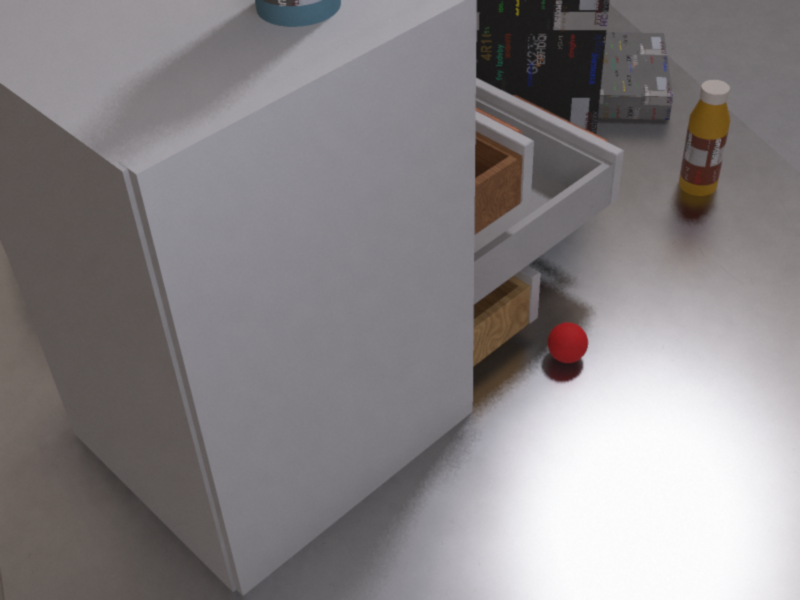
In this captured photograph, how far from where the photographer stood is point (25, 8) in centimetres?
75.7

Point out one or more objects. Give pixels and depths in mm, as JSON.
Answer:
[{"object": "ball", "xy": [567, 342], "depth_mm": 1055}]

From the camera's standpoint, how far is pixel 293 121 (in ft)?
2.23

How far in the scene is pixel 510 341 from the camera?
1.11 meters

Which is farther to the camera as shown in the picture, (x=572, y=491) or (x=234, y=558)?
(x=572, y=491)

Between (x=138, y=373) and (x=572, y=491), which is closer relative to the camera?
(x=138, y=373)

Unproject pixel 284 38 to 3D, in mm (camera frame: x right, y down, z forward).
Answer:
(-75, -170, 713)

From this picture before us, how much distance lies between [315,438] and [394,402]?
9.0cm

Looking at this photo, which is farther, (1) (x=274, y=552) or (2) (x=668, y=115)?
(2) (x=668, y=115)

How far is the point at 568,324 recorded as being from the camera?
106.7cm

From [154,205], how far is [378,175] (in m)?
0.19

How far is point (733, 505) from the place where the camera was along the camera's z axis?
3.122 ft

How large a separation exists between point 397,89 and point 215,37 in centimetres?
12.4

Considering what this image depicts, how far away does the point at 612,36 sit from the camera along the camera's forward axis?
1.47 m

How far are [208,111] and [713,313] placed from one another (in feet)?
2.15

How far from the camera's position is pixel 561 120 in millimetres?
1103

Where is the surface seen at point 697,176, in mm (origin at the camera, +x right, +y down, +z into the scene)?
(340, -141, 1250)

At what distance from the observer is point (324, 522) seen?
3.092ft
